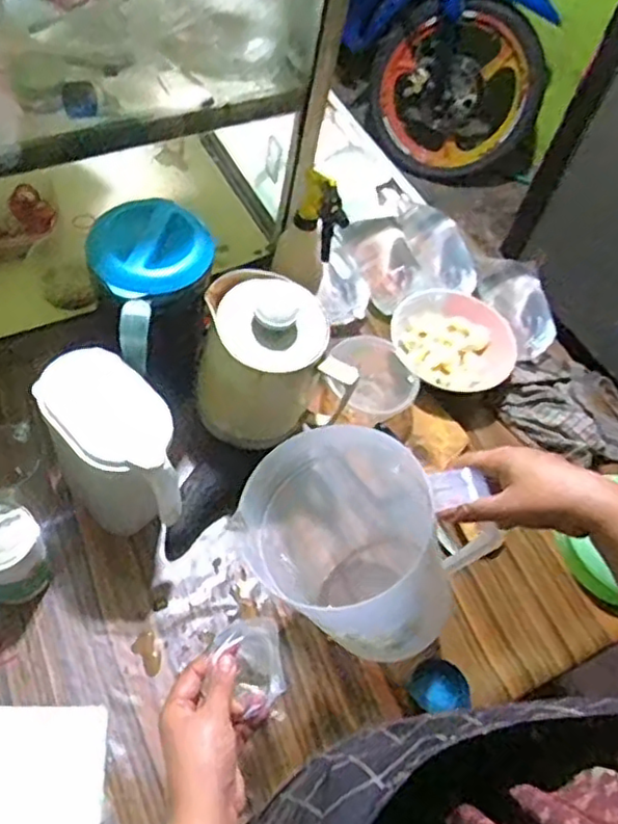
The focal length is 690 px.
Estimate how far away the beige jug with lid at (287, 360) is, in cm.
79.1
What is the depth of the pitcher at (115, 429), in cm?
74.8
